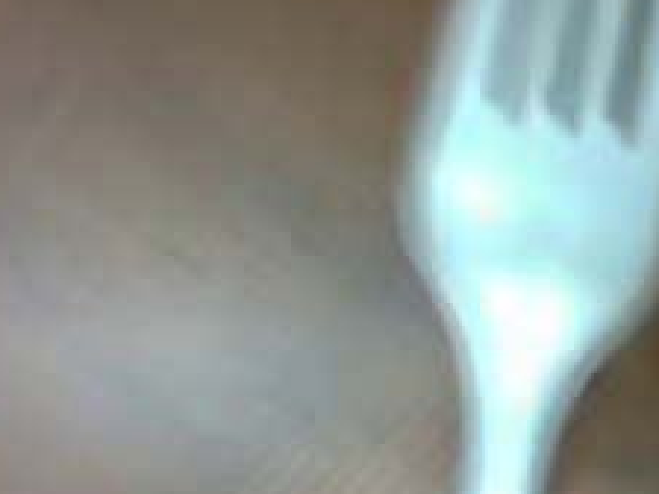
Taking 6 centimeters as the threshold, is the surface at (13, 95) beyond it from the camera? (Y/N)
Y
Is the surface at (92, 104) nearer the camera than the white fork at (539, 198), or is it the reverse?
the white fork at (539, 198)
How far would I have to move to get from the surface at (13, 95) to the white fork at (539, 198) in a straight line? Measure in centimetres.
7.3 centimeters
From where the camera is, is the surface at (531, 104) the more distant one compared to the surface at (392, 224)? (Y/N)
N
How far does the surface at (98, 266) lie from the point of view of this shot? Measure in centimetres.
13.7 centimeters
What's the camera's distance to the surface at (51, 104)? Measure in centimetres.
13.4 centimeters
